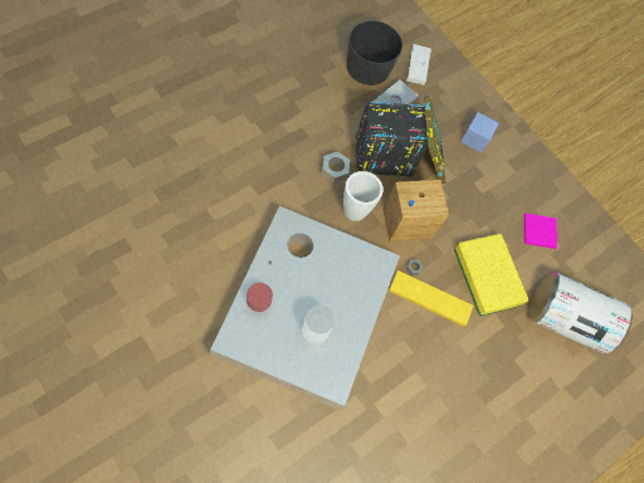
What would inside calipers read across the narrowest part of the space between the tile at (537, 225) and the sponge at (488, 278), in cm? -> Roughly 4.2 centimetres
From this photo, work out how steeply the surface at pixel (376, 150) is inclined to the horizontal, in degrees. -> Roughly 90 degrees
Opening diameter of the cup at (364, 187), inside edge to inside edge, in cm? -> Roughly 4.4 centimetres
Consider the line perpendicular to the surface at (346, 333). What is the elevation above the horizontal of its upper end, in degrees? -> Roughly 90 degrees
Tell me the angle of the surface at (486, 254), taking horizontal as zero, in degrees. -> Roughly 0 degrees
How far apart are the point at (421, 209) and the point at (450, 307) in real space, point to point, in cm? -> Roughly 14.3 centimetres
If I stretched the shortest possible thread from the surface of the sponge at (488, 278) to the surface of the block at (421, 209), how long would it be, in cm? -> Roughly 3.5 centimetres
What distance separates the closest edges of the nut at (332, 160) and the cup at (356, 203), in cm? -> Roughly 3.0 centimetres
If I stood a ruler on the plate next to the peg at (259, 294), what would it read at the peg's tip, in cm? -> Roughly 1.9 centimetres
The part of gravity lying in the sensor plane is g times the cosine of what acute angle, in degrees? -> Roughly 65 degrees
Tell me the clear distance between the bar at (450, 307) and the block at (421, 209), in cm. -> Roughly 4.7 centimetres
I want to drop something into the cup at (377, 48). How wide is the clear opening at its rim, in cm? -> Roughly 8.0 centimetres
